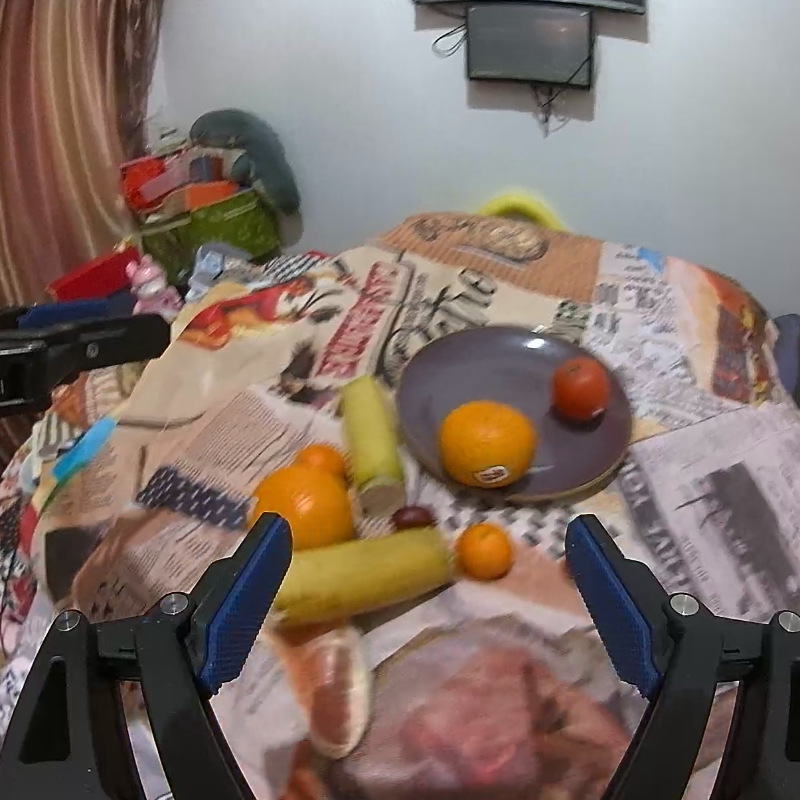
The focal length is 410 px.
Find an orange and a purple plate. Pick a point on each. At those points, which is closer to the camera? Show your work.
Orange: at (488, 441), depth ≈ 24.2 cm
Purple plate: at (498, 364), depth ≈ 36.5 cm
Compare the depths: 24.2 < 36.5
Closer: orange
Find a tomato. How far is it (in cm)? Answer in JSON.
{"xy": [579, 382], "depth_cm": 29.1}
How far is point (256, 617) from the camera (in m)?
0.08
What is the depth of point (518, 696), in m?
0.17
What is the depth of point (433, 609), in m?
0.21
